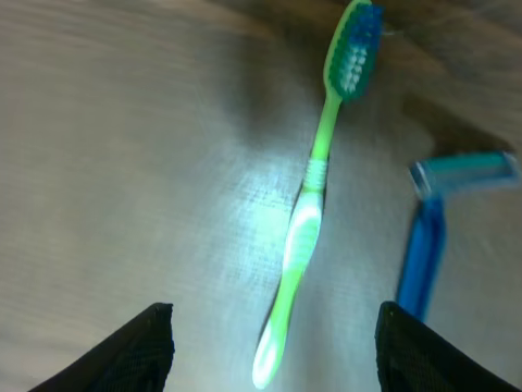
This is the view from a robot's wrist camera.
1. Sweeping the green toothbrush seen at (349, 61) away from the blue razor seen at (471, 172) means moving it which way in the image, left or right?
Left
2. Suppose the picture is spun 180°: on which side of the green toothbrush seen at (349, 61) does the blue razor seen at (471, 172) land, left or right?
Left
